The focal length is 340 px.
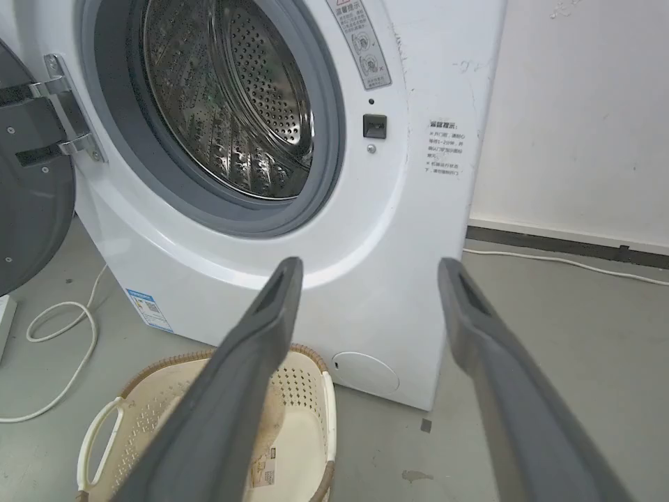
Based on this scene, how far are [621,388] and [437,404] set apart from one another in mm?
336

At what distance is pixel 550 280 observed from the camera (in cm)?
78.2

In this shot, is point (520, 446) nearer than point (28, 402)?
Yes

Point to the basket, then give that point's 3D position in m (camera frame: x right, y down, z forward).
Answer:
(145, 377), at (-0.277, 0.186, 0.516)

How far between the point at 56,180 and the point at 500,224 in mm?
896

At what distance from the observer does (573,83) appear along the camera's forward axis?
2.059 feet

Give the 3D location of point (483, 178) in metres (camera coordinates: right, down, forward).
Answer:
(0.366, -0.179, 0.812)

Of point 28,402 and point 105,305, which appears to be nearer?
point 28,402

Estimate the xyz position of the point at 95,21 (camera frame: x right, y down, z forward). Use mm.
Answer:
(-256, -246, 367)

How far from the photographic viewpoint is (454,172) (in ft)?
0.958

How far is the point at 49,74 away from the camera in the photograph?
0.434 metres

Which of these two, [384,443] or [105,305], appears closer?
[384,443]

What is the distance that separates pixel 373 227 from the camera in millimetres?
381

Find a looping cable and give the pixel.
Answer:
[94,337]

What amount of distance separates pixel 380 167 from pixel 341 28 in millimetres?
124

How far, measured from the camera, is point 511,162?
76.4 centimetres

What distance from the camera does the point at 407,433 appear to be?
21.81 inches

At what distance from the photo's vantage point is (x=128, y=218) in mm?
539

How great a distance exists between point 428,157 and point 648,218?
0.759 m
